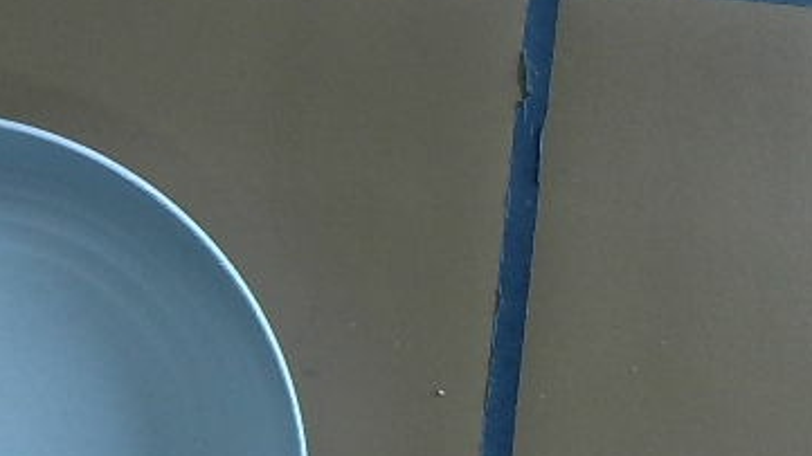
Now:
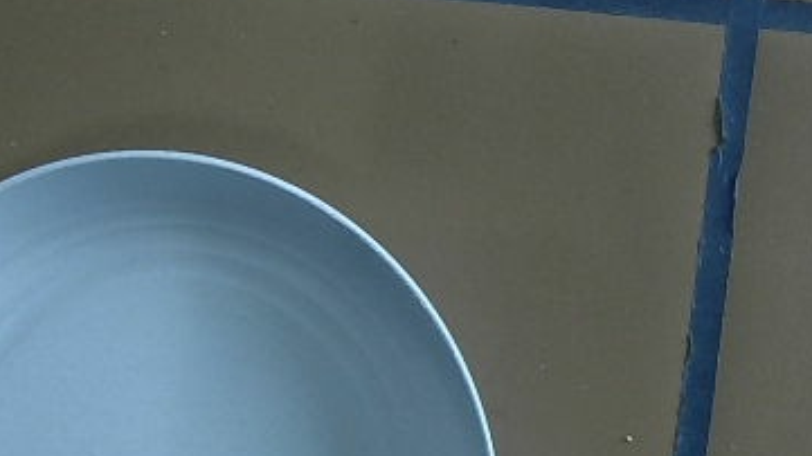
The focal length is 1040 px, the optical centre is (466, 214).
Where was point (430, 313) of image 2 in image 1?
[233, 274]
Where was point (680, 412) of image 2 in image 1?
[491, 364]
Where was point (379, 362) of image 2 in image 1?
[184, 327]
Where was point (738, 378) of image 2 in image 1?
[547, 328]
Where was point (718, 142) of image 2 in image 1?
[523, 96]
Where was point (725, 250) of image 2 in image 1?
[531, 203]
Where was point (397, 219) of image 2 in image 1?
[200, 179]
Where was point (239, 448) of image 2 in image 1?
[39, 421]
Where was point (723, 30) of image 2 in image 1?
out of view
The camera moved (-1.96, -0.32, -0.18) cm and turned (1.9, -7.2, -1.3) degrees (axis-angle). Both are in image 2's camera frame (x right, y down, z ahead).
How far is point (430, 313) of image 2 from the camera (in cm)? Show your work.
Match in image 1: (233, 274)
Lens distortion: small
Without the rotation = (233, 274) rotated by (-1.9, 7.2, 1.3) degrees = (365, 303)
Shift in x = 365 - 430 = -65 px
Pixels from centre = 365 - 466 = -101 px
Depth = (focal length * move right - pixels from centre * move ahead) / shift = (1040 * (-1.96) - (-101) * (-0.18)) / (-65) = (-2038.4 - 18.18) / (-65) = -2056.58 / (-65) = 31.6 cm
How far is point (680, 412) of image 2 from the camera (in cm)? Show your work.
Match in image 1: (491, 364)
Lens distortion: small
Without the rotation = (491, 364) rotated by (-1.9, 7.2, 1.3) degrees = (619, 403)
Shift in x = 619 - 680 = -61 px
Pixels from centre = 619 - 466 = 153 px
Depth = (focal length * move right - pixels from centre * move ahead) / shift = (1040 * (-1.96) - 153 * (-0.18)) / (-61) = (-2038.4 - (-27.54)) / (-61) = -2010.86 / (-61) = 33.0 cm
